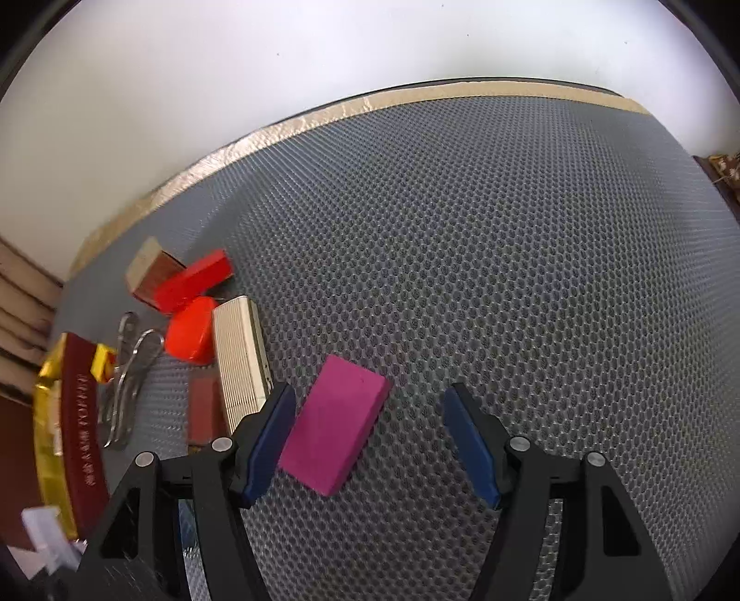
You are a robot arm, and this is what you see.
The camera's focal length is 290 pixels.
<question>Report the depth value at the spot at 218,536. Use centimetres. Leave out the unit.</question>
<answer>4.1</answer>
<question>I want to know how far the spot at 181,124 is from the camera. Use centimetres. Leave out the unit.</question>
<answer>27.7</answer>
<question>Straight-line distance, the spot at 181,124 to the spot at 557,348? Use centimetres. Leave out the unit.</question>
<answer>51.2</answer>
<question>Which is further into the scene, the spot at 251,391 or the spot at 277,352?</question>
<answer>spot at 277,352</answer>
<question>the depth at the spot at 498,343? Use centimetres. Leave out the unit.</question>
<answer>14.9</answer>
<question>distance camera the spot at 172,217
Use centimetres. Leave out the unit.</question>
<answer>27.4</answer>
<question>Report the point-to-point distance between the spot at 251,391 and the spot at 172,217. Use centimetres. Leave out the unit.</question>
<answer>27.5</answer>
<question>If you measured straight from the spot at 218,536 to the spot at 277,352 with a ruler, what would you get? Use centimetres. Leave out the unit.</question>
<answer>13.7</answer>
